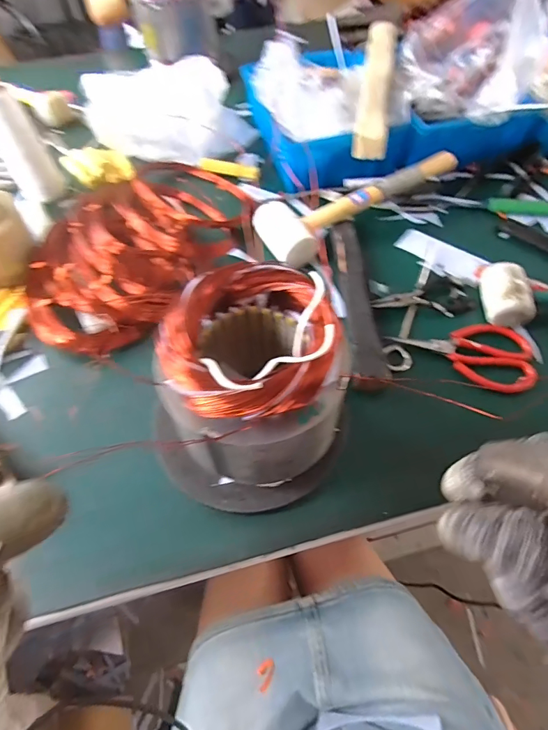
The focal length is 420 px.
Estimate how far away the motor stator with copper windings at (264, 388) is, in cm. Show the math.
Opposite edges: (251, 263), (251, 485)
Physical size ≈ 18.4 cm
Size in pixels = 485 − 263 = 222 px
Depth = focal length × physical size / size in pixels = 420 × 18.4 / 222 = 34.8 cm
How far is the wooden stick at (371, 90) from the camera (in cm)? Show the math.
Opposite edges: (381, 21), (368, 160)
Physical size ≈ 21.2 cm
Size in pixels = √((381 − 368)² + (160 − 21)²) = 140 px
Depth = focal length × physical size / size in pixels = 420 × 21.2 / 140 = 63.6 cm
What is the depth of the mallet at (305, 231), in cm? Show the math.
Opposite edges: (252, 225), (457, 165)
Physical size ≈ 30.5 cm
Size in pixels = √((457 − 252)² + (225 − 165)²) = 214 px
Depth = focal length × physical size / size in pixels = 420 × 30.5 / 214 = 59.9 cm
